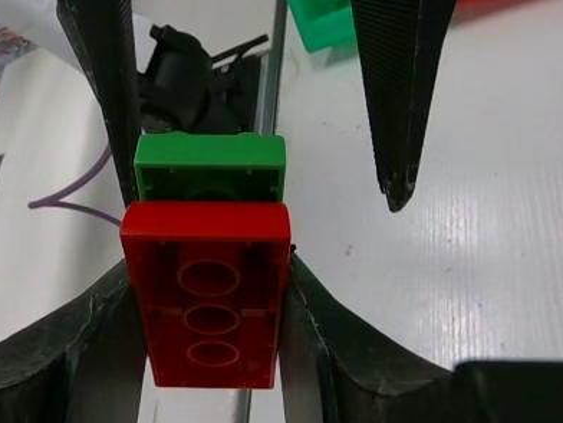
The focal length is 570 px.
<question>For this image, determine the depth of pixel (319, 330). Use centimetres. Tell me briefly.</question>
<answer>The estimated depth of pixel (319, 330) from the camera is 9.2cm.</answer>
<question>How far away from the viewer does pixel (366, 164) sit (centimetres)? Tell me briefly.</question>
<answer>In this image, the depth of pixel (366, 164) is roughly 49.9cm.</answer>
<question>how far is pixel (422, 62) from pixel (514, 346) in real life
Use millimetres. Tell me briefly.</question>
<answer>Going straight from pixel (514, 346) to pixel (422, 62) covers 302mm.</answer>
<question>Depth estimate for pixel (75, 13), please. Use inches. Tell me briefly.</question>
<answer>The depth of pixel (75, 13) is 4.6in.</answer>
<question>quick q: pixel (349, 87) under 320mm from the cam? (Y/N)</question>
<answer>N</answer>
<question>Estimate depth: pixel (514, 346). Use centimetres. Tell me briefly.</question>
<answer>Seen from the camera, pixel (514, 346) lies at a depth of 38.3cm.</answer>
